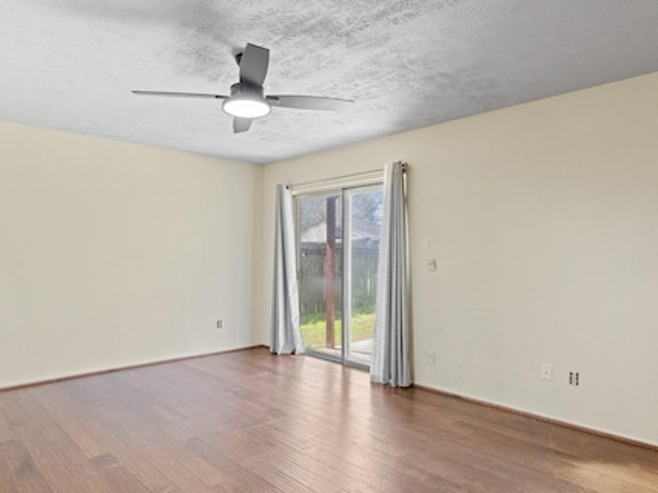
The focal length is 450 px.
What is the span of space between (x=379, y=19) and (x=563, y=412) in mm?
3213

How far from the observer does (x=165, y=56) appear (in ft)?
8.95

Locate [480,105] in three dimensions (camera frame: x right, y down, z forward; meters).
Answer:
(1.26, -1.20, 3.93)

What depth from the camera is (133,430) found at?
127 inches

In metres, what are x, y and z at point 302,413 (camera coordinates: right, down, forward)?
(-0.23, 1.39, 3.73)

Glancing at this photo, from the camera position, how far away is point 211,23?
237cm

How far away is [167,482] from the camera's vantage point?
2521mm

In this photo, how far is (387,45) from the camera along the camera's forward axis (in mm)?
2725

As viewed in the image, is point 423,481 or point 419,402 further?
point 419,402

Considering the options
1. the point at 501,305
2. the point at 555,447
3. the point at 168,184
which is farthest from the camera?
the point at 168,184

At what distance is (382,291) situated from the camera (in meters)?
4.73

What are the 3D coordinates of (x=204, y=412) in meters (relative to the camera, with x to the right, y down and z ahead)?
(-1.05, 1.38, 3.67)

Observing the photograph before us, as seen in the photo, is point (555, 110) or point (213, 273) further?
point (213, 273)

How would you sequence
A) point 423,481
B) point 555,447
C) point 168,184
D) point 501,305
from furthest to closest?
point 168,184 > point 501,305 > point 555,447 > point 423,481

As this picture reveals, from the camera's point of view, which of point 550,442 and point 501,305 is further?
point 501,305

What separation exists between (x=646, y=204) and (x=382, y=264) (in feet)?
7.31

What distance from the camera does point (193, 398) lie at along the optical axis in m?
4.00

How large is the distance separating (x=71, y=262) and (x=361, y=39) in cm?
369

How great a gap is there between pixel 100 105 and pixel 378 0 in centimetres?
257

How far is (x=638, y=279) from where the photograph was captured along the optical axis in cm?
338

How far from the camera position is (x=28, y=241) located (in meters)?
4.17

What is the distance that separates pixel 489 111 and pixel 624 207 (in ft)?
4.37

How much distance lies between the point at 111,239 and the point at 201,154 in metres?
1.55
